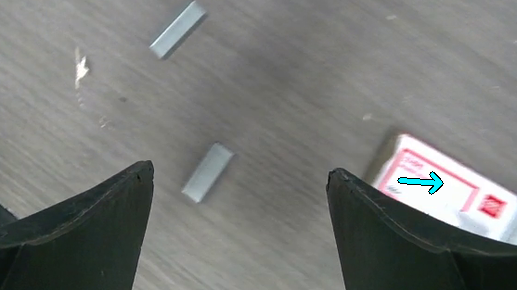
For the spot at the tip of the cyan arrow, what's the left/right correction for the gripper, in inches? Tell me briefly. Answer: Probably 4.0 inches to the right.
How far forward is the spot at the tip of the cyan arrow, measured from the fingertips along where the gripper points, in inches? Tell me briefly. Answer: About 0.6 inches along the axis.
